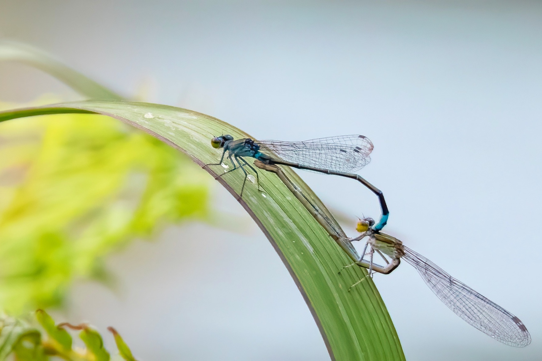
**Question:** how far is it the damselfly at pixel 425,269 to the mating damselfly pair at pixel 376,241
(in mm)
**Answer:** 8mm

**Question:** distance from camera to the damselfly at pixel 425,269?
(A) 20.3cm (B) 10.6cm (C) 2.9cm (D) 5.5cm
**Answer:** D

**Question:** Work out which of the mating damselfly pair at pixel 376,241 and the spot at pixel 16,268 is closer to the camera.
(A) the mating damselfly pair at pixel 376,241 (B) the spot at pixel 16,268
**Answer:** A

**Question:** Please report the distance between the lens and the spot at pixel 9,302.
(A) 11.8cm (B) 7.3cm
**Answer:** B

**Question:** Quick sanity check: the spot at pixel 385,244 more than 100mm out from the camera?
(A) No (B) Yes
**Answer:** A

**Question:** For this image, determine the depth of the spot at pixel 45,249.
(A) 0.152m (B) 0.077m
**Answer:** B

